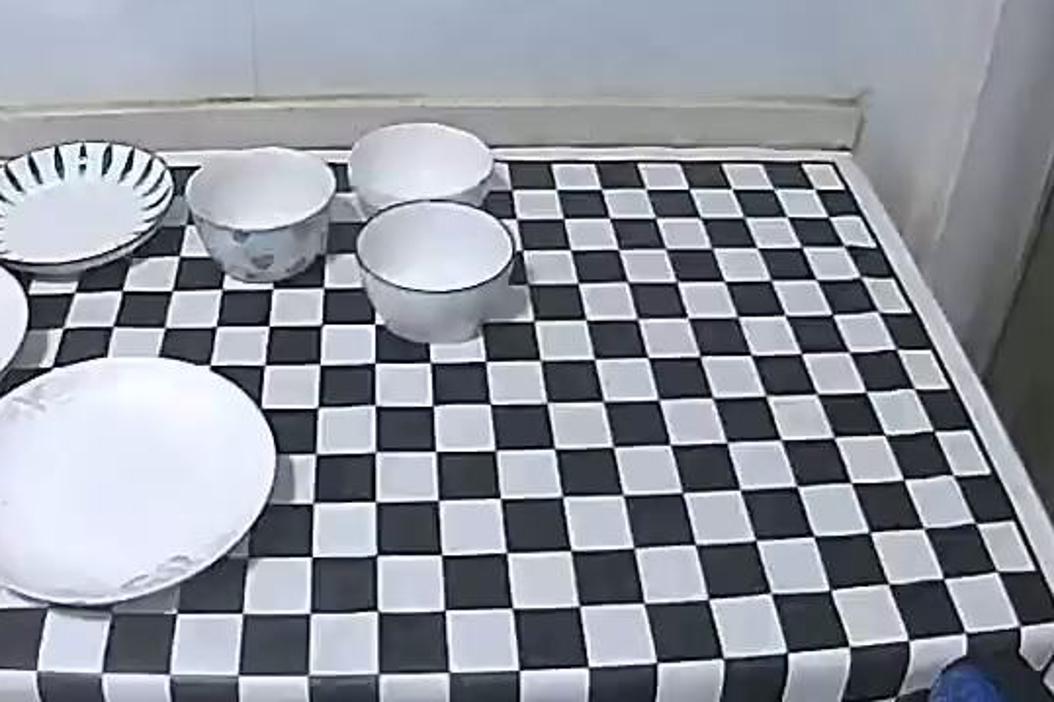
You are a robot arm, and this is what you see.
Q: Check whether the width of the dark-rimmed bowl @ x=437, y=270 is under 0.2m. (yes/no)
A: Yes.
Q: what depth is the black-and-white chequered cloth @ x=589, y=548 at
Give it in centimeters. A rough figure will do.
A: 73cm.
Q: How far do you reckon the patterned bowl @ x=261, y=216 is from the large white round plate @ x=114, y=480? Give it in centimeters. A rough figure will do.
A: 26cm.
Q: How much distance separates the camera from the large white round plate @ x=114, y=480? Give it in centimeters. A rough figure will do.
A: 76cm.
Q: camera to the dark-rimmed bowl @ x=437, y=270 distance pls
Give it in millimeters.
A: 868mm.
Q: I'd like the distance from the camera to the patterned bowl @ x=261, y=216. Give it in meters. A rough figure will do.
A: 0.94m.
